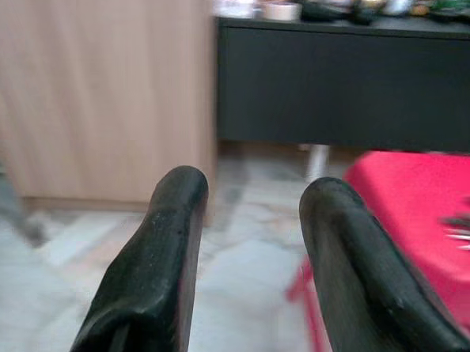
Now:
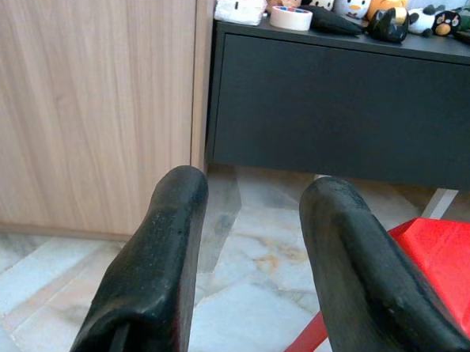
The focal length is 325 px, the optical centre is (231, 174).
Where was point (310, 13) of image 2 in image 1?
[297, 5]
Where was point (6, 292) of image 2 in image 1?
[58, 251]
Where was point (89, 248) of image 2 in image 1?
[119, 217]
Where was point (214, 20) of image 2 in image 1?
[215, 17]
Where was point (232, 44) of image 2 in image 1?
[232, 36]
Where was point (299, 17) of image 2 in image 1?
[287, 9]
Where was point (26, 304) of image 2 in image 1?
[75, 260]
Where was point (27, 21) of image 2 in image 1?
[72, 27]
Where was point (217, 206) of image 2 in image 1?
[227, 180]
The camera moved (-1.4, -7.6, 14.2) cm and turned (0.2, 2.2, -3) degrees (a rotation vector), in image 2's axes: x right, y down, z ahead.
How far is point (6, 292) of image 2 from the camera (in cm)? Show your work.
Same point in image 1: (58, 251)
Lens distortion: small
With the camera's turn undone = (58, 251) rotated by (-0.2, -2.2, 3) degrees = (38, 244)
Parallax in y = 244 - 292 = -48 px
Pixels from centre = 244 - 174 = 70 px
Depth = (focal length * move down - pixels from centre * move ahead) / parallax = (325 * (-7.6) - 70 * 14.2) / (-48) = (-2470 - 994) / (-48) = -3464 / (-48) = 72.2 cm
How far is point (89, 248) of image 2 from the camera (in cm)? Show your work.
Same point in image 1: (119, 217)
Lens distortion: small
With the camera's turn undone = (119, 217) rotated by (-0.2, -2.2, 3) degrees = (103, 212)
Parallax in y = 212 - 248 = -36 px
Pixels from centre = 212 - 174 = 38 px
Depth = (focal length * move down - pixels from centre * move ahead) / parallax = (325 * (-7.6) - 38 * 14.2) / (-36) = (-2470 - 539.6) / (-36) = -3009.6 / (-36) = 83.6 cm
